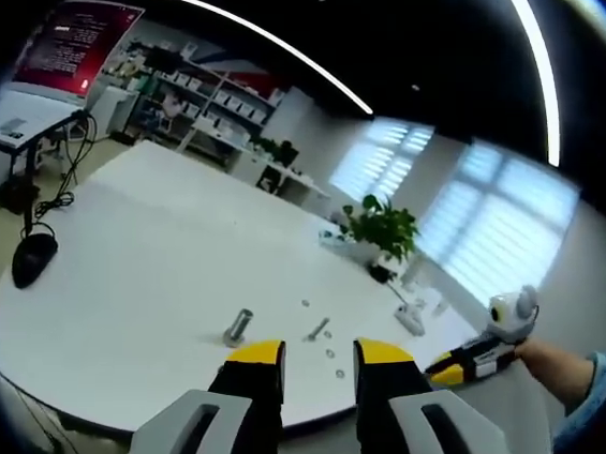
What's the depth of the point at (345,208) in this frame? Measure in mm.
1209 millimeters
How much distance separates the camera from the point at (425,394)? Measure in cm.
5.2 centimeters
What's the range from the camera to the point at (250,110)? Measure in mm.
5176 millimeters
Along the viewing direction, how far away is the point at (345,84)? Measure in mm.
3999 millimeters
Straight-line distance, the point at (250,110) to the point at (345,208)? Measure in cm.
516.1 centimeters
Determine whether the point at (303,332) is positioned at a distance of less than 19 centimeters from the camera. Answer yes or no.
no
